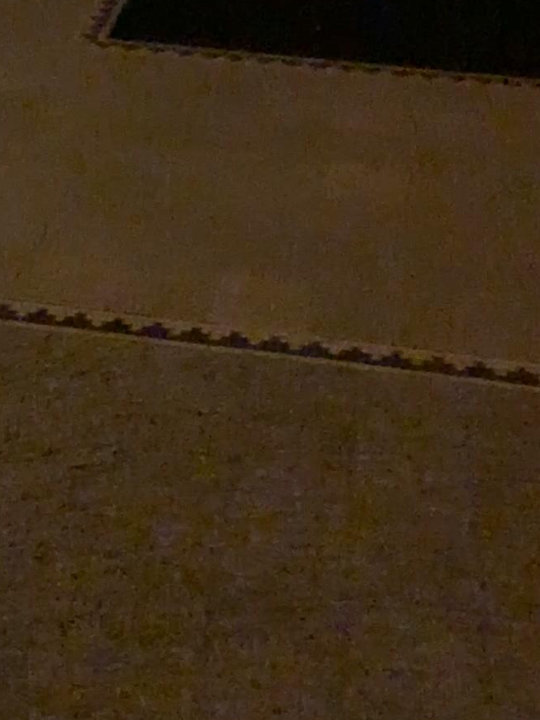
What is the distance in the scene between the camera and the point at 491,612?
6.67ft

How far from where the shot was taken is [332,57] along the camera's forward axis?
3.87 meters

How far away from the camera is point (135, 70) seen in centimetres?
366

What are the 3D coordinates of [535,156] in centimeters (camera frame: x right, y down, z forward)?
(68, -53, 341)

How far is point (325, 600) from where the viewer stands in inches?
79.4

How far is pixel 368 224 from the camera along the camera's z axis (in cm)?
302

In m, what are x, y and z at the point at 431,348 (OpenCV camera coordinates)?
(0.31, -0.03, 2.61)

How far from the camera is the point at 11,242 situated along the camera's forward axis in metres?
2.81

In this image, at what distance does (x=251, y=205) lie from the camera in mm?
3053

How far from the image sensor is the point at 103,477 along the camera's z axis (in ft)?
7.21

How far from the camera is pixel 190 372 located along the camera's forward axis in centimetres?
247

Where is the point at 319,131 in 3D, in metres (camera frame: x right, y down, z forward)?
(0.13, -0.60, 3.43)
